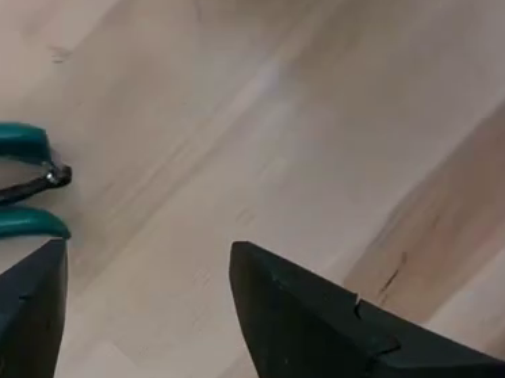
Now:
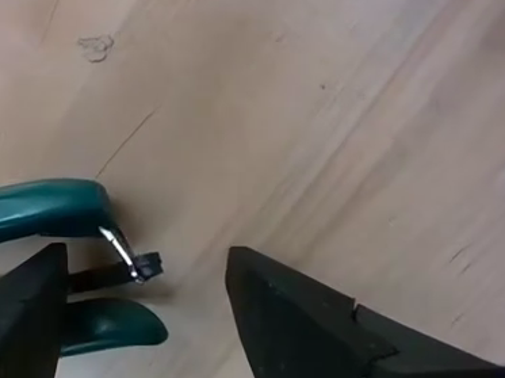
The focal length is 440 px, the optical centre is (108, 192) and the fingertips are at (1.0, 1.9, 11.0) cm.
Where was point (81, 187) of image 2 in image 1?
[34, 126]
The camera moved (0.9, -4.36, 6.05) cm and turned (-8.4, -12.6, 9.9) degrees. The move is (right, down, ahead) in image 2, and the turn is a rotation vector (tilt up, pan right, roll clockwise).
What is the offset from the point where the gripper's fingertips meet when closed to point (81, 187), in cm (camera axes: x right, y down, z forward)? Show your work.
Match in image 1: (34, 126)
Lens distortion: small
Without the rotation = (34, 126) rotated by (8.4, 12.6, -9.9) degrees = (114, 65)
Parallax in y = 65 - 187 = -122 px
Pixels from centre = 65 - 192 = -127 px
Depth = (focal length * move down - pixels from centre * move ahead) / parallax = (440 * (-4.36) - (-127) * 6.05) / (-122) = (-1918.4 - (-768.35)) / (-122) = -1150.05 / (-122) = 9.4 cm
Right of the camera = (x - centre x) * depth / focal length = (81 - 108) * 9.4 / 440 = -0.6 cm
Down from the camera = (y - centre y) * depth / focal length = (187 - 192) * 9.4 / 440 = -0.1 cm
From the fingertips = (right, down, depth) - fingertips = (-0.6, -0.1, 9.4) - (1.0, 1.9, 11.0) = (-1.6, -2.0, -1.6) cm
Would closing now pinch that exact spot? no
